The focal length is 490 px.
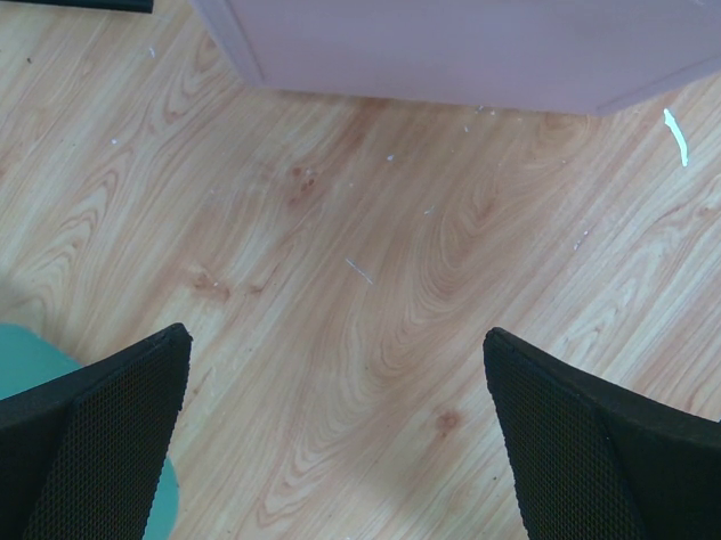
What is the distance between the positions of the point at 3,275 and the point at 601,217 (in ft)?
1.271

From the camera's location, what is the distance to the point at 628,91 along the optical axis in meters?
0.246

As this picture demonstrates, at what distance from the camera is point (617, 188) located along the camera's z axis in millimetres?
287

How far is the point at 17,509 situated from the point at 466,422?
257 millimetres

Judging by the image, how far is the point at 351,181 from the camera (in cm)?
30.3

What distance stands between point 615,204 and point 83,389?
0.937 feet

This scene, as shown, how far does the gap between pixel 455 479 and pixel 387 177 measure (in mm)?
185

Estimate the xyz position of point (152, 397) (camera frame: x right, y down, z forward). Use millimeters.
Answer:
(-51, 31, 117)

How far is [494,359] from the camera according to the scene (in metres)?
0.142

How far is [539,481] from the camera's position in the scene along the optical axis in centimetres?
11.1

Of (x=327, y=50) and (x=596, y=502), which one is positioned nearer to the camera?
(x=596, y=502)

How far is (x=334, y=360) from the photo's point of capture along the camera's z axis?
0.301m

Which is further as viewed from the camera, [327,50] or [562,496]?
[327,50]

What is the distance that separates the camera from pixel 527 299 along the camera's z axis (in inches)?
11.44

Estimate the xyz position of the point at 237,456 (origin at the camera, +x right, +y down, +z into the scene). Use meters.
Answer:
(-0.078, 0.118, 0.306)

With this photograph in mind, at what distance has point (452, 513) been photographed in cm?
29.2

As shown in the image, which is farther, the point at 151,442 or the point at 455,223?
the point at 455,223

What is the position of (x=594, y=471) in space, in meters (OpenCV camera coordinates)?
(0.041, 0.035, 0.087)

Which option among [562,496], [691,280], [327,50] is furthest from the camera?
[691,280]

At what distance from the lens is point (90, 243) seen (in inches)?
12.57

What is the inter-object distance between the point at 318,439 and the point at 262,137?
192 millimetres

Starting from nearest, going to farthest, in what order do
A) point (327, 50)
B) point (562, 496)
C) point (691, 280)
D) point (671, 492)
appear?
1. point (671, 492)
2. point (562, 496)
3. point (327, 50)
4. point (691, 280)

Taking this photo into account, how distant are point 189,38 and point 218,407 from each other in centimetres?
24.0
